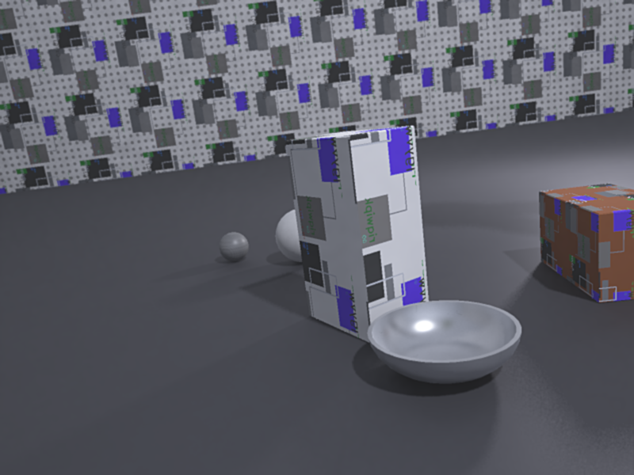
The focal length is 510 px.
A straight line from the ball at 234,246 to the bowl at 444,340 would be 37.2 centimetres long.
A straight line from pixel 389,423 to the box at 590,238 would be 24.5 centimetres long.
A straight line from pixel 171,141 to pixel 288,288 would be 242.1 centimetres long.
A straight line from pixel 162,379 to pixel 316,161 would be 20.4 centimetres long.
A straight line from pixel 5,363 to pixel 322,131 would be 249.2 centimetres long.
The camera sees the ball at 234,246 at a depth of 68.2 centimetres.
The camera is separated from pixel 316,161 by 40.4 centimetres.
